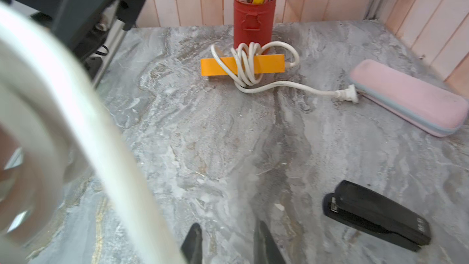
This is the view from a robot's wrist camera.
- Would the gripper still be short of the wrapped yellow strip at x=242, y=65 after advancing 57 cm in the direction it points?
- no
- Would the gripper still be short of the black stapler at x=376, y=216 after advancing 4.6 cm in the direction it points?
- yes
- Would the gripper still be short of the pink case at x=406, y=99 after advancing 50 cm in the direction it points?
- no
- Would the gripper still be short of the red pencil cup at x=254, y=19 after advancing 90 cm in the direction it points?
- no
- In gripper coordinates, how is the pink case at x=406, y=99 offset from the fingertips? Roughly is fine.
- right 29 cm; down 6 cm; forward 28 cm
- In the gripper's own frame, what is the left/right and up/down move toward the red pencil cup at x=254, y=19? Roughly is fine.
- right 5 cm; up 4 cm
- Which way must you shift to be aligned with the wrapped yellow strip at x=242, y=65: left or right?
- right
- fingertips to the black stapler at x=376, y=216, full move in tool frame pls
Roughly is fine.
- right 16 cm; down 12 cm; forward 11 cm
